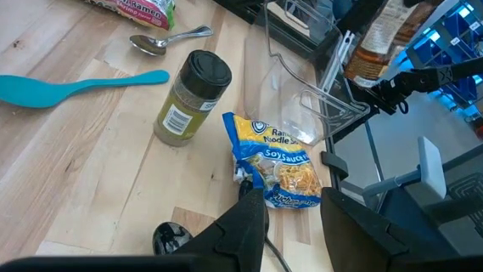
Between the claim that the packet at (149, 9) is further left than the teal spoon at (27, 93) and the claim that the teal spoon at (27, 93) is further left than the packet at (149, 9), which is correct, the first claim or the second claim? the second claim
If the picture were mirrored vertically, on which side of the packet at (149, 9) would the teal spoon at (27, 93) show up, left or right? left
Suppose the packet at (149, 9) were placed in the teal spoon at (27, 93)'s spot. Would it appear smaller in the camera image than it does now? no
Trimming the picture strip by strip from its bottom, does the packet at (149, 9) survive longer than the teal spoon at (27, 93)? yes
